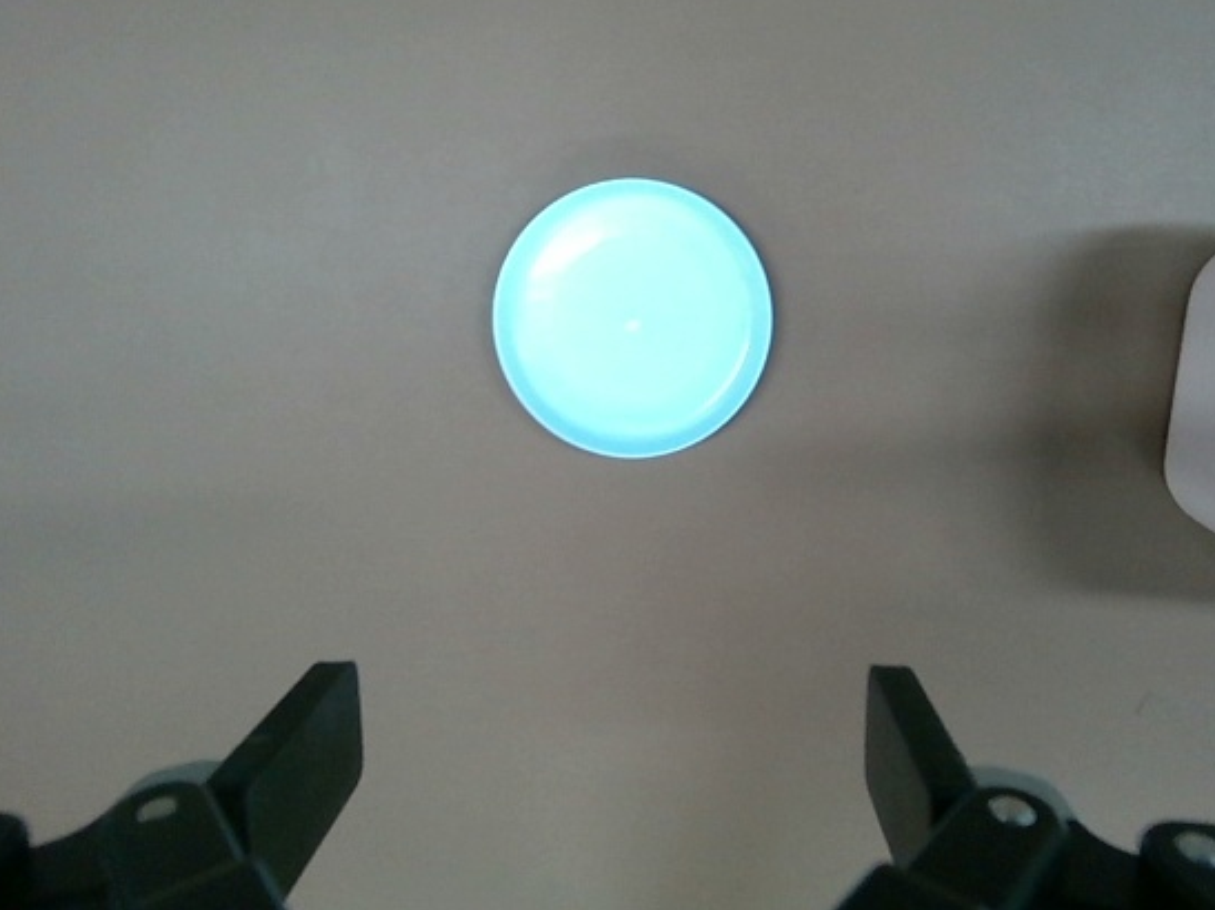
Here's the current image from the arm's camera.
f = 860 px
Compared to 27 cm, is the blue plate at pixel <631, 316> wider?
no
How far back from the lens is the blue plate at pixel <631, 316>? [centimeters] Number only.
58.3
